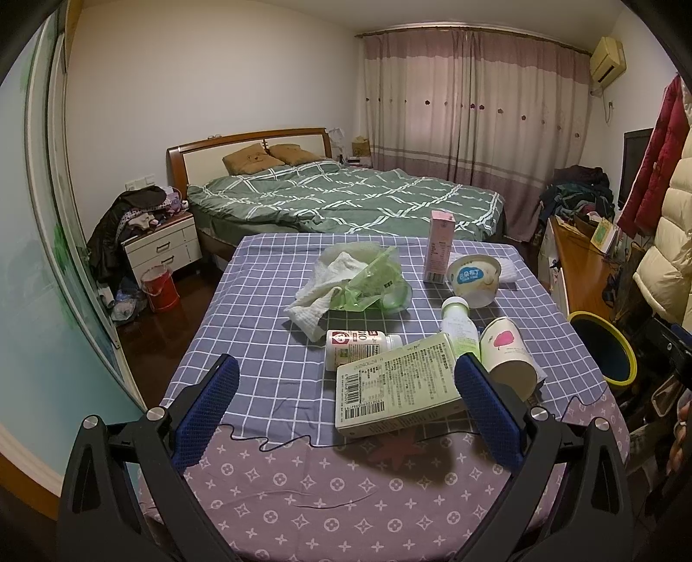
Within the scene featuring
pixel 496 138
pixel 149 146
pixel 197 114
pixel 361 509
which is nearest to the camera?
pixel 361 509

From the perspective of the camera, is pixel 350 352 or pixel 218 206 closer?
pixel 350 352

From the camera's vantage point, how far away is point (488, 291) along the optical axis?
1.250 ft

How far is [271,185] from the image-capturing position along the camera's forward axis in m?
1.891

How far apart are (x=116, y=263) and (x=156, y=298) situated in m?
0.398

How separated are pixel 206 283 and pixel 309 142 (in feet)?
6.366

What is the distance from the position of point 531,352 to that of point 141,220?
201.7cm

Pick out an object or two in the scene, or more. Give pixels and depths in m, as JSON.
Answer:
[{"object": "checked tablecloth", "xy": [268, 346], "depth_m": 0.342}, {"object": "small white bottle", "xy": [359, 348], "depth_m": 0.296}, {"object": "pudding cup", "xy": [474, 277], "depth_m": 0.379}, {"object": "pink carton", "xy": [440, 247], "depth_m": 0.444}, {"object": "green-white bottle", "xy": [459, 324], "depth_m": 0.294}, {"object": "flat green carton", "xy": [398, 389], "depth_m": 0.217}]

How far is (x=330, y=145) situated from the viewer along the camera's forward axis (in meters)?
2.955

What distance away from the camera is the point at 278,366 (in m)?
0.312

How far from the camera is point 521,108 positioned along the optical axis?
6.178ft

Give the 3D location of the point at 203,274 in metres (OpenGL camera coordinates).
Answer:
(-1.103, 0.082, -1.901)

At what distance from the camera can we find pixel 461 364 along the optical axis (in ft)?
0.324

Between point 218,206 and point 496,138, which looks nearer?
point 218,206

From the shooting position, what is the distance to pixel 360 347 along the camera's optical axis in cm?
29.6

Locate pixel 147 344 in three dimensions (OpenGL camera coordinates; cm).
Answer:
(-118.2, -36.1, -125.8)

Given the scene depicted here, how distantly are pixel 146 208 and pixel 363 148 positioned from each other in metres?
2.817

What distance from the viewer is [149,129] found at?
4.589 ft
